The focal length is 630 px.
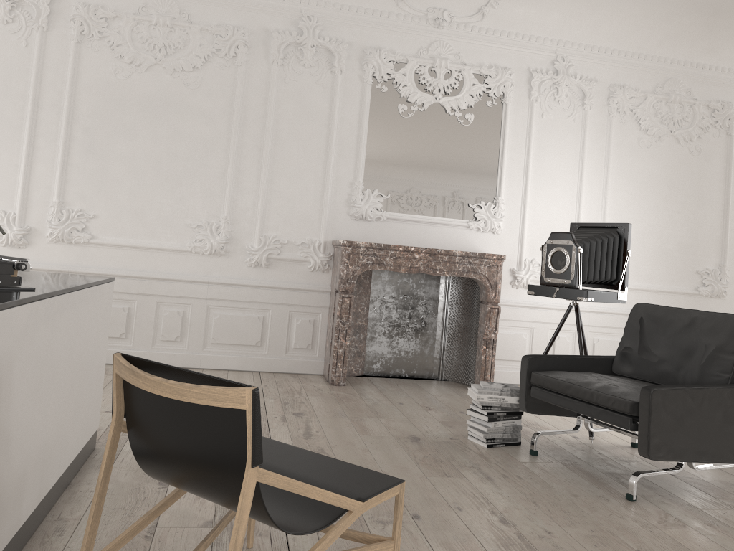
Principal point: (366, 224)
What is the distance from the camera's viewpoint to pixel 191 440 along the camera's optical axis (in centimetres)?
166

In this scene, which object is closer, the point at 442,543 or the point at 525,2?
the point at 442,543

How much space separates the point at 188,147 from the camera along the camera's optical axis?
5677 mm

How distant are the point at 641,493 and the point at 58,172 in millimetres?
4950

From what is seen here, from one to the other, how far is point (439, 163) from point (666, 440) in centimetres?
351

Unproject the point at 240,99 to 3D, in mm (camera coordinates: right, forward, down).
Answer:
(-1150, 5761, -1139)

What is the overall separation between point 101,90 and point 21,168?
0.94 meters

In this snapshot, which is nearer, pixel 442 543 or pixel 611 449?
pixel 442 543

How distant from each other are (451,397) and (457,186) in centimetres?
200

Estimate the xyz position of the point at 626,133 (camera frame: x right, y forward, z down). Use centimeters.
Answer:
(269, 655, -94)

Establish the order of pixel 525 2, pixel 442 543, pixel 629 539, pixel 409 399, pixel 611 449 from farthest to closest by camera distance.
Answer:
pixel 525 2
pixel 409 399
pixel 611 449
pixel 629 539
pixel 442 543

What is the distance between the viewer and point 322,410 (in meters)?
4.50

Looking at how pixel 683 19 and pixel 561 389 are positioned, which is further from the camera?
pixel 683 19

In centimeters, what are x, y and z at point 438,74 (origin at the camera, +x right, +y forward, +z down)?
(69, 615, -146)

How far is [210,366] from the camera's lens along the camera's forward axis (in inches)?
221

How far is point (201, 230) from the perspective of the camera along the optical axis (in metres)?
5.67

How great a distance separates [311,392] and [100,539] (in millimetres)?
2805

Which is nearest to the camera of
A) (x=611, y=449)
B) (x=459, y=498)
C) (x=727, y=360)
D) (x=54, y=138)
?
(x=459, y=498)

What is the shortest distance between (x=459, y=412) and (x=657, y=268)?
121 inches

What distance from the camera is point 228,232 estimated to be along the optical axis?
5.69 meters

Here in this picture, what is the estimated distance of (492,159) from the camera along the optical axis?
20.5 ft

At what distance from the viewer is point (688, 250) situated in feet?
21.8

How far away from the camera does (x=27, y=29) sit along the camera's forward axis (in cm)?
544
